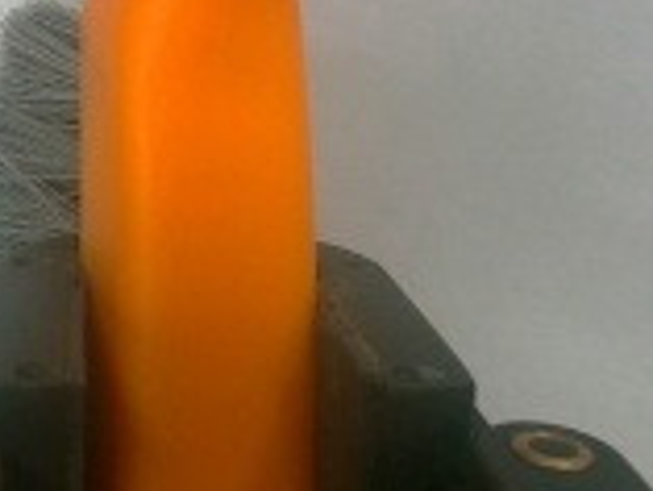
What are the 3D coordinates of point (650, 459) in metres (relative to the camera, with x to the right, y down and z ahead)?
(0.042, 0.029, 0.131)

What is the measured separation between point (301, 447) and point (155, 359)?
0.017 metres

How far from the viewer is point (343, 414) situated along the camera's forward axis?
0.270 feet

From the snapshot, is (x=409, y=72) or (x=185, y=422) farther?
(x=409, y=72)

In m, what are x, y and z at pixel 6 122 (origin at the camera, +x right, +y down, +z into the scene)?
(-0.053, -0.021, 0.147)

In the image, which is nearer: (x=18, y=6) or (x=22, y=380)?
(x=22, y=380)

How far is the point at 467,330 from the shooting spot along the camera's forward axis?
0.135m

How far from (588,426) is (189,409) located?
69 mm

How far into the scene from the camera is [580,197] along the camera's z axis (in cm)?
13.8

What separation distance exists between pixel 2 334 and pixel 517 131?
0.087 meters

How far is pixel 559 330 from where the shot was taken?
0.442 ft

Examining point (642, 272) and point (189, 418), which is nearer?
point (189, 418)

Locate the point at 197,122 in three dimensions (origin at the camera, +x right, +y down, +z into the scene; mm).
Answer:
(-11, -11, 79)

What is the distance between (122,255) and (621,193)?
0.081 metres

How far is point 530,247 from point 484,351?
0.63 inches

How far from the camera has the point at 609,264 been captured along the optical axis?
136 millimetres

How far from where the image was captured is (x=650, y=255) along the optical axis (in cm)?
13.6

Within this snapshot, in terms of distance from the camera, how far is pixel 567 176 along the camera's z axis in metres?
0.139

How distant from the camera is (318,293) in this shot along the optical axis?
9.4cm

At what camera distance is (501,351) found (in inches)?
5.30
